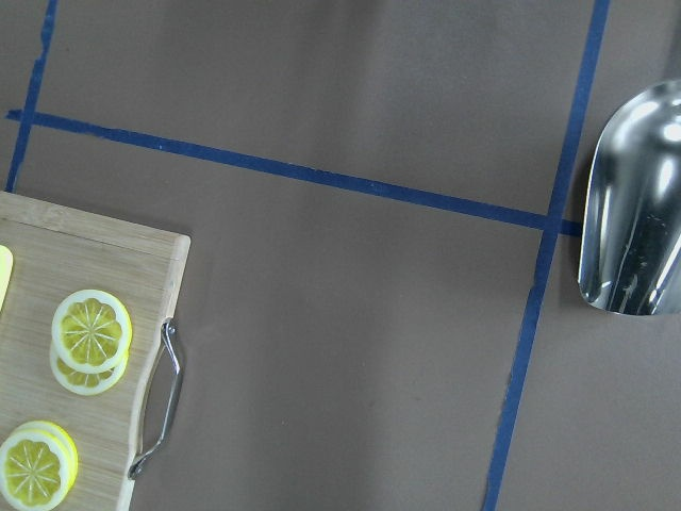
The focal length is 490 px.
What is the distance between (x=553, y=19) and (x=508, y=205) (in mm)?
132

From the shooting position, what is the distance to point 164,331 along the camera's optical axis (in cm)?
35.2

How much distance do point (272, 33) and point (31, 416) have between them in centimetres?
33.0

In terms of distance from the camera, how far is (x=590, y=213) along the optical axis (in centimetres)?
31.4

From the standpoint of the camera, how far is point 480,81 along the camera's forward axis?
344mm

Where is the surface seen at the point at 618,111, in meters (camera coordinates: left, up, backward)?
(-0.171, 0.088, -0.303)

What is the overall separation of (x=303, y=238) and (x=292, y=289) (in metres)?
0.04

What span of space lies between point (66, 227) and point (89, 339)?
0.08 m

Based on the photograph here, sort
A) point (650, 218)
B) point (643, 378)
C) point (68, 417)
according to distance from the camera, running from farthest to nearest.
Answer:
1. point (68, 417)
2. point (643, 378)
3. point (650, 218)

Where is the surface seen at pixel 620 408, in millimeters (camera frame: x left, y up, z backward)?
(-187, -104, -330)

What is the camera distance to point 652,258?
31.0 cm

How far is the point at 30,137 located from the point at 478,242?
348 mm

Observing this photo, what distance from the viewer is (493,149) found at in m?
0.34

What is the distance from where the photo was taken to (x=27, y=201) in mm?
362

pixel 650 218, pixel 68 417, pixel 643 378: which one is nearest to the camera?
pixel 650 218

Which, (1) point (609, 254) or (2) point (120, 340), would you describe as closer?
(1) point (609, 254)

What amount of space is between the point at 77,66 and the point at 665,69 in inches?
16.73

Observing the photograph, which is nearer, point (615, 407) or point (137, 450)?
point (615, 407)

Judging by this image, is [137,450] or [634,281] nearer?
[634,281]

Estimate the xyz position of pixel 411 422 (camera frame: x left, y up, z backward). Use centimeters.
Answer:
(-4.9, -11.8, -34.5)

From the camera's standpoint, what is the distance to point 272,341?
0.36 m

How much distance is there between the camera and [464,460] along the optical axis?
34.0 cm

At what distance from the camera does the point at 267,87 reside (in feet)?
1.18
